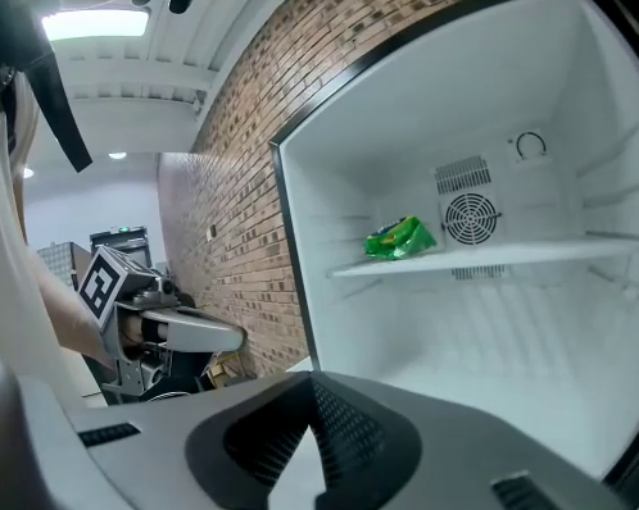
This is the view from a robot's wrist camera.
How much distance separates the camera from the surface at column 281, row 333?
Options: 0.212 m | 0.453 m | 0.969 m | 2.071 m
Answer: 0.969 m
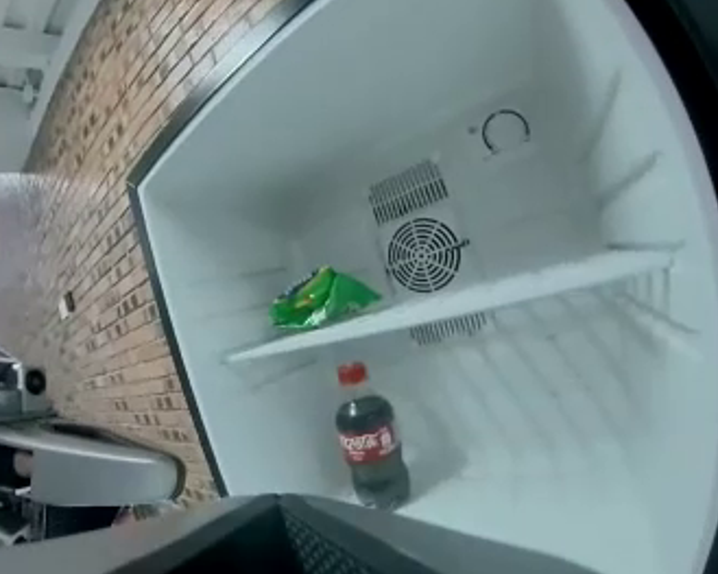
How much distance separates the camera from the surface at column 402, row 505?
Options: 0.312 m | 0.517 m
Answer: 0.312 m
